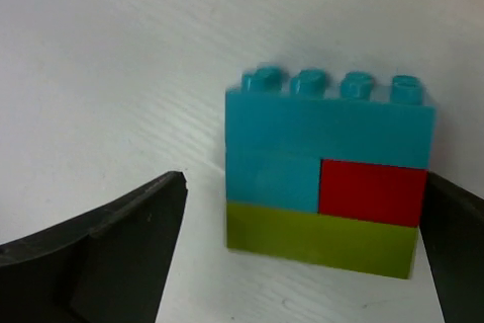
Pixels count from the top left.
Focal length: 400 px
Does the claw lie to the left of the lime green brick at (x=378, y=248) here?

yes

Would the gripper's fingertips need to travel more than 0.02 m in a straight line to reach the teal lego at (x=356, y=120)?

yes

